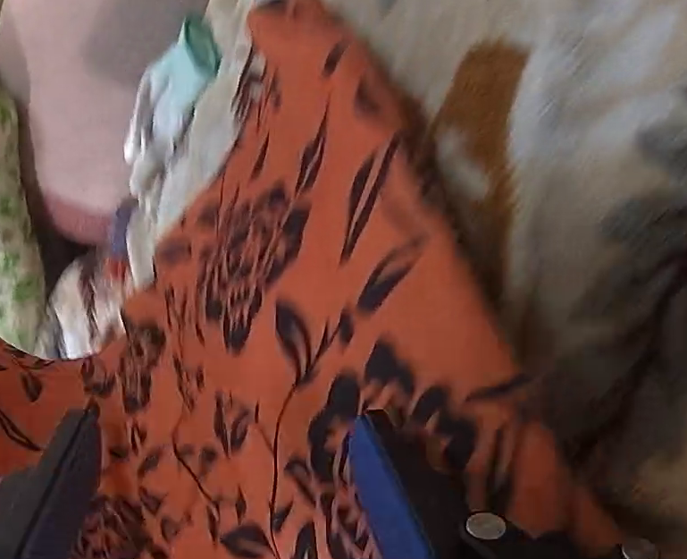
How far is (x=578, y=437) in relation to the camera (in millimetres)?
125

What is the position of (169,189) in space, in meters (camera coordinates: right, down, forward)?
(-0.142, -0.075, 0.433)

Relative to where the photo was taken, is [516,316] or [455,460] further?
[516,316]

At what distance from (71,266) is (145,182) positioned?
0.726 ft

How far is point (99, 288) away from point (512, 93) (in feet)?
1.76

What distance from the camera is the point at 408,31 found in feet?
0.65

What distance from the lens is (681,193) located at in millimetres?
106

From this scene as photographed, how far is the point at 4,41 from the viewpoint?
446 mm

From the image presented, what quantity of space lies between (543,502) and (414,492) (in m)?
0.03

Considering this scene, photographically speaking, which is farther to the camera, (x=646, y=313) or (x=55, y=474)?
(x=646, y=313)

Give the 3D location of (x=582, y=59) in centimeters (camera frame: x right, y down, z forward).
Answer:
(6.6, -5.7, 12.9)

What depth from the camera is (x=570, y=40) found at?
13.2cm

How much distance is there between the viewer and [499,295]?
0.15 meters

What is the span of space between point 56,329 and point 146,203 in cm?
26.6

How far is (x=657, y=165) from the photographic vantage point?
0.11m

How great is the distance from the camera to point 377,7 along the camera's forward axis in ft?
0.70

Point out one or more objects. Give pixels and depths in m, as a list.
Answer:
- small pale green garment (186, 72): 0.396 m

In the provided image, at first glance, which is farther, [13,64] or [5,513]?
[13,64]
